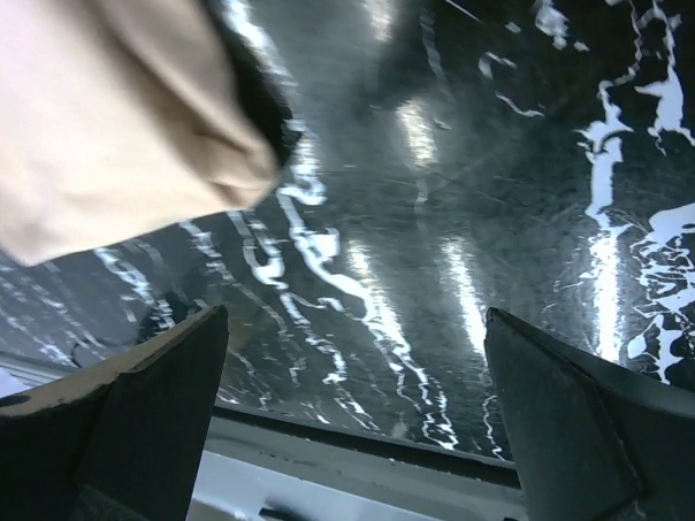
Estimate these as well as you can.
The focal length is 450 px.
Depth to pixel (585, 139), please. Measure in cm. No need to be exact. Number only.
13
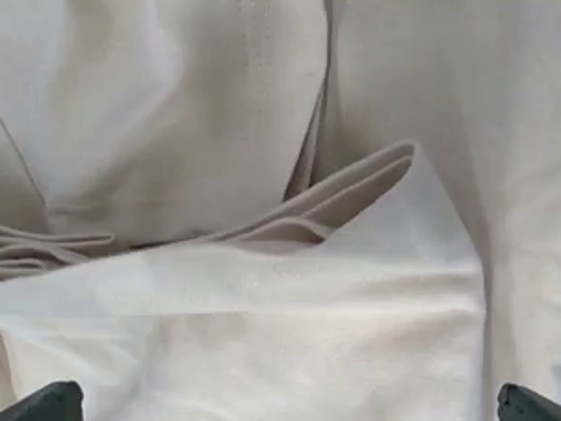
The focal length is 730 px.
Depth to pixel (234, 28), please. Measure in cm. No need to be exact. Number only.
20
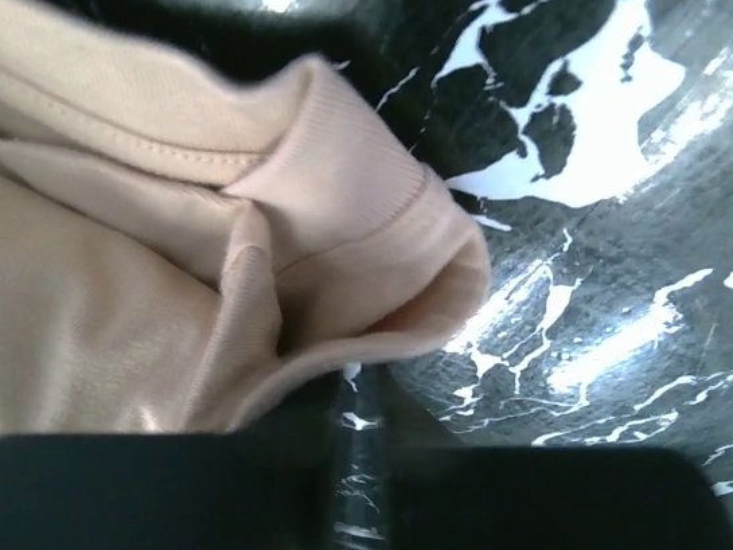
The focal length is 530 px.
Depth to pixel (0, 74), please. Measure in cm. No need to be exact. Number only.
9
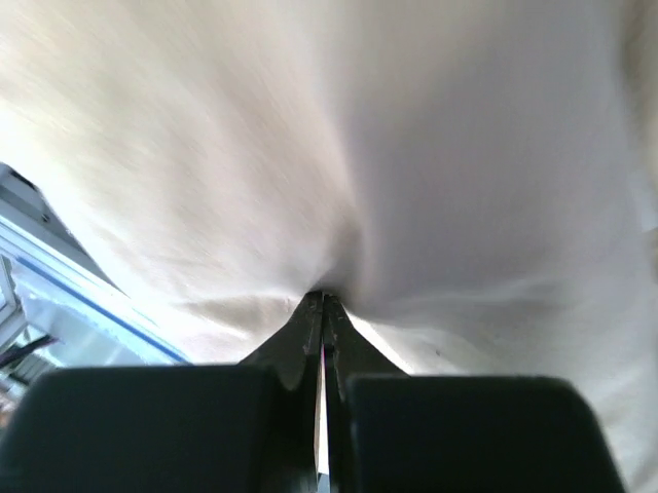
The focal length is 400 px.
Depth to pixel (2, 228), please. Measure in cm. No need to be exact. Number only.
28
